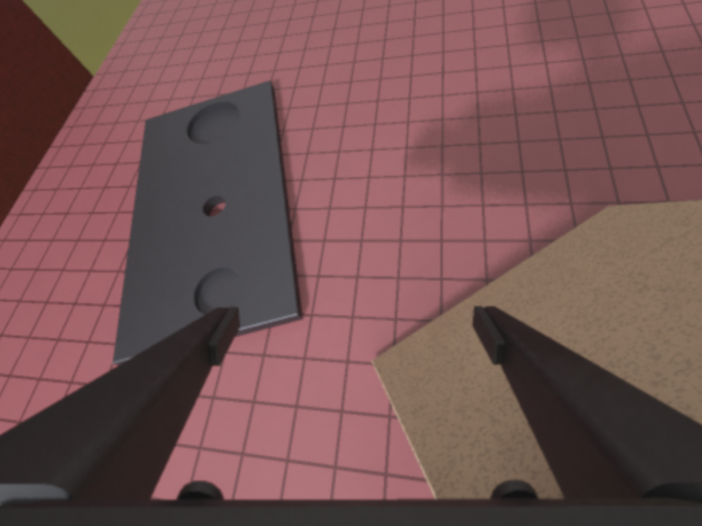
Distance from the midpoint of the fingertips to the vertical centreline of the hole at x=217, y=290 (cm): 12.1
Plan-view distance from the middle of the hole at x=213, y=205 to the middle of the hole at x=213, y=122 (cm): 8.6
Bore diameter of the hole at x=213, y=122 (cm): 4.7
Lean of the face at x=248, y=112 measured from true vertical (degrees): 90
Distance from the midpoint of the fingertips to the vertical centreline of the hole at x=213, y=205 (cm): 17.1
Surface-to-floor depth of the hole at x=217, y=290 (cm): 0.5
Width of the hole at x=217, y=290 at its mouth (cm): 3.1
